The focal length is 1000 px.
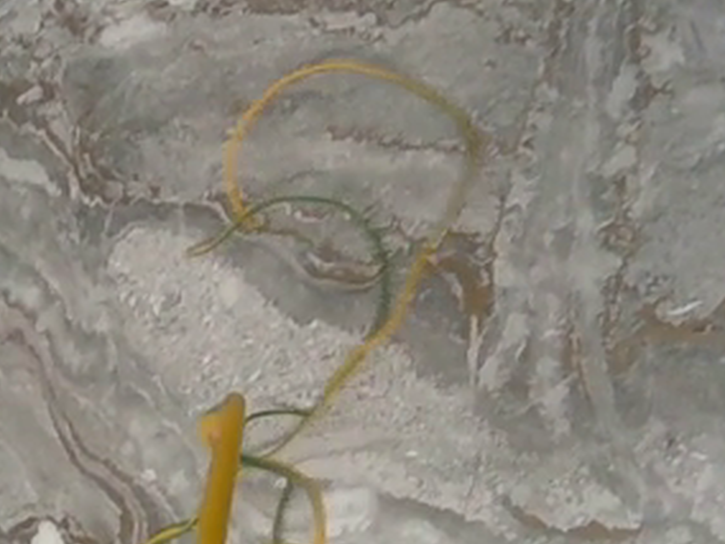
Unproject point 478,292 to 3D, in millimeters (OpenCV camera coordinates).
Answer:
(36, 6, 328)

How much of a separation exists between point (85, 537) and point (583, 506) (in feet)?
0.628

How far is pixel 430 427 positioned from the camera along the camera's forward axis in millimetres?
325

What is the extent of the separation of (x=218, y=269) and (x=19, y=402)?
0.111 metres

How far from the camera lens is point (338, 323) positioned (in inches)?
13.73

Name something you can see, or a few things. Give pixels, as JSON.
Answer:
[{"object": "yellow cable", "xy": [223, 506]}]

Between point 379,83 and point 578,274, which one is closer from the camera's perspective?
point 578,274

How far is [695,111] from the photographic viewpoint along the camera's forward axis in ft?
1.011

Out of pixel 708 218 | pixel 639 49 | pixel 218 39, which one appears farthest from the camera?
pixel 218 39

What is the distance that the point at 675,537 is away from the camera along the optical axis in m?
0.286

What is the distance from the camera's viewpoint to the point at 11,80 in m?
0.460

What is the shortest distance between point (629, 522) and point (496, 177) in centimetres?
11.3

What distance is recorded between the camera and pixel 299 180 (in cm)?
36.9

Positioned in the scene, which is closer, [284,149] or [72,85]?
[284,149]

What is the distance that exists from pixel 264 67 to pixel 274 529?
0.572 ft

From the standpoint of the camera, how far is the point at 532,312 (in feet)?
1.044

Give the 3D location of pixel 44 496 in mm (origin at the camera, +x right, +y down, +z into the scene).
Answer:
(-128, 91, 394)

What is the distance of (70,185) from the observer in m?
0.426
